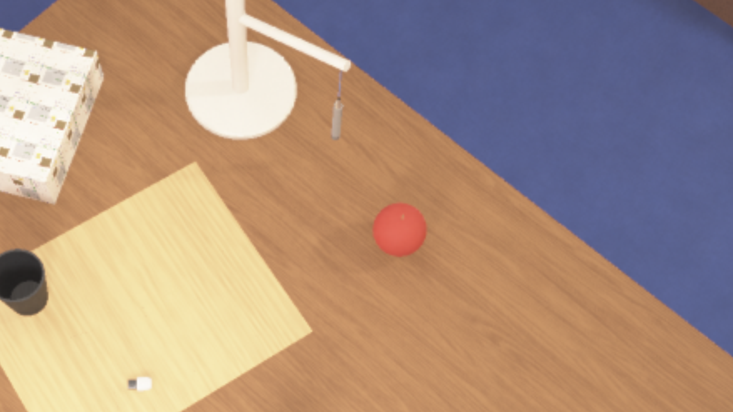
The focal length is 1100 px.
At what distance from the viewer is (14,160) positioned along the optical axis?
4.650 feet

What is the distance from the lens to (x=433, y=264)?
57.66 inches

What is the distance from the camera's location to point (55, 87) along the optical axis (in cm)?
147.0

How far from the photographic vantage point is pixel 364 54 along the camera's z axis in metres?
2.558

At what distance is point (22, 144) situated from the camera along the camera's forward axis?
1.429 meters

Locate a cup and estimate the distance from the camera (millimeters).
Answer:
(19, 281), 1402 millimeters

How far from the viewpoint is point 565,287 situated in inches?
57.58

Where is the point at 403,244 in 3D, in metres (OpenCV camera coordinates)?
(0.047, 0.050, 1.418)

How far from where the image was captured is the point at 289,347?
139.9cm

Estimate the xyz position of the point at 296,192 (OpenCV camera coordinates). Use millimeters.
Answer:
(-95, -18, 1498)

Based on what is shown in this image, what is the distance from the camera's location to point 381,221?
142.6 cm

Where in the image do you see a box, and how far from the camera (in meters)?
(17,114), 1.448 meters
